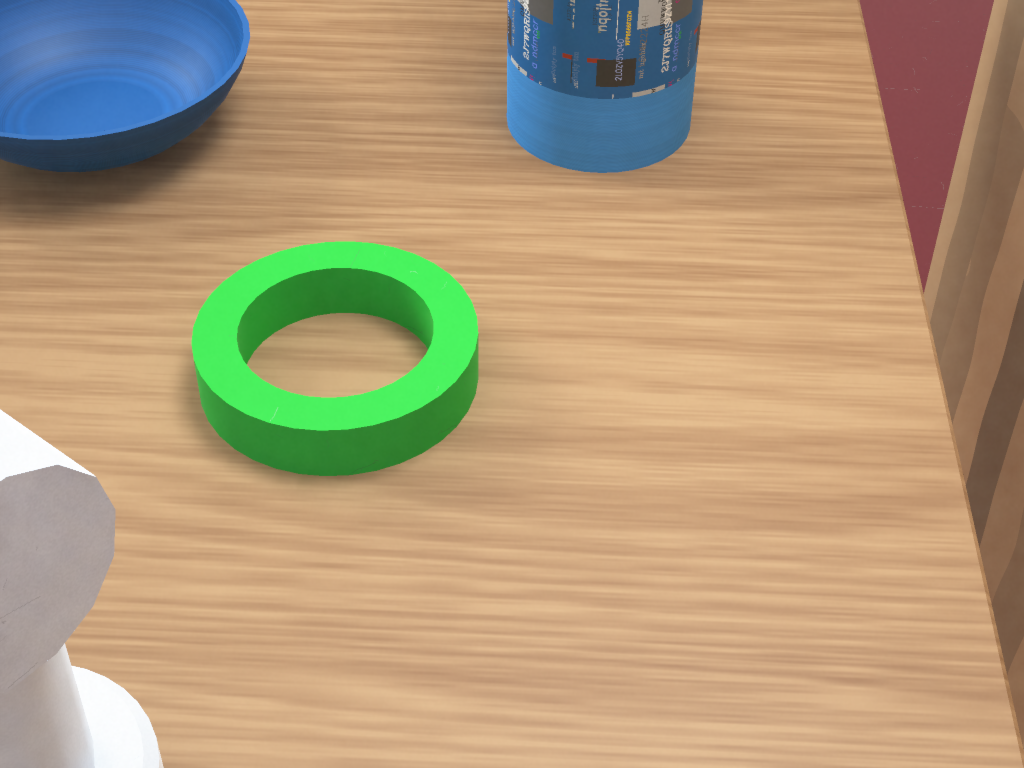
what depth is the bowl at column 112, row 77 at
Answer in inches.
31.1 inches, roughly.

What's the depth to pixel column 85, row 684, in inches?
The depth is 19.3 inches.

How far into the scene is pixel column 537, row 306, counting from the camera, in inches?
Around 26.6 inches.

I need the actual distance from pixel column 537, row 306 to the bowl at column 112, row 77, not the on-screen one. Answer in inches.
~10.4 inches

